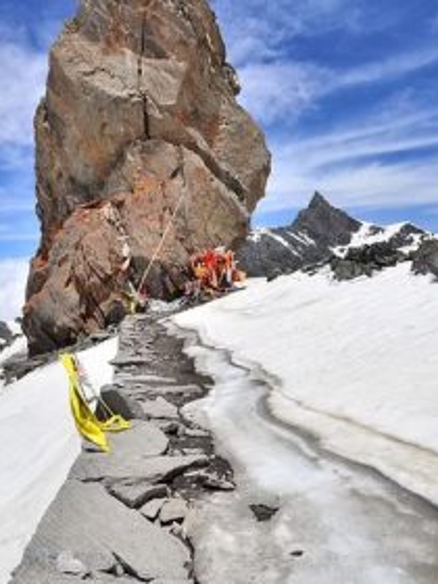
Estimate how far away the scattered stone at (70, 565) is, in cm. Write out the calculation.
Opposite edges: (54, 561), (88, 568)
Real size: about 23.0 cm
Apparent size = sqrt((88 - 54)^2 + (568 - 561)^2) = 35 px
Focal length: about 670 px
Distance = focal length * real size / apparent size = 670 * 23.0 / 35 = 440.3 cm
